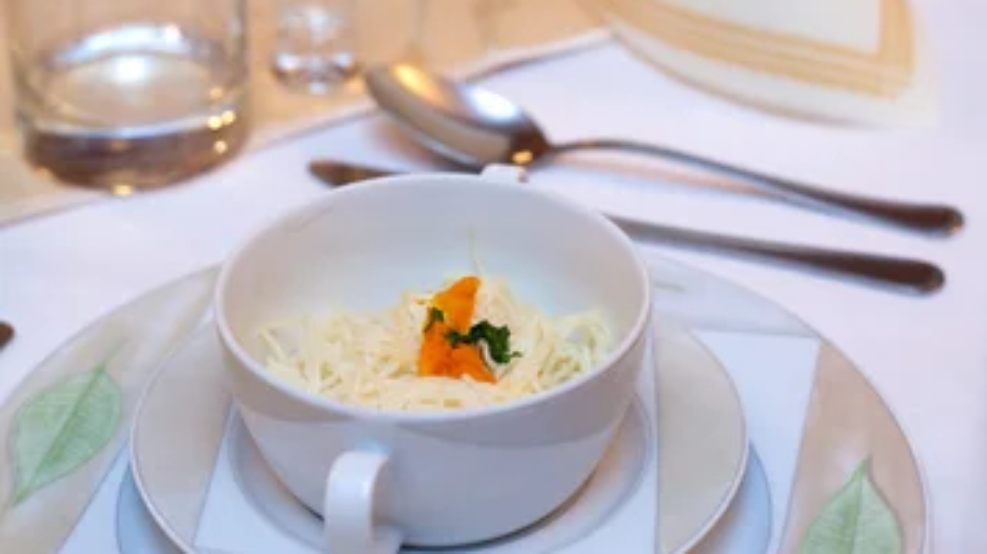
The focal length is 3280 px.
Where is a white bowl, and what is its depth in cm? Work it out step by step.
Location: (433, 447)
Edge pixels: (250, 430), (644, 270)
Size in the image = sqrt((644 - 250)^2 + (430 - 270)^2) = 425 px
Real size ≈ 10.0 cm
Distance = focal length * real size / size in the image = 3280 * 10.0 / 425 = 77.2 cm
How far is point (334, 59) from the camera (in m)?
1.006
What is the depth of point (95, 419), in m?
0.822
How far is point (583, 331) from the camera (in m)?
0.811
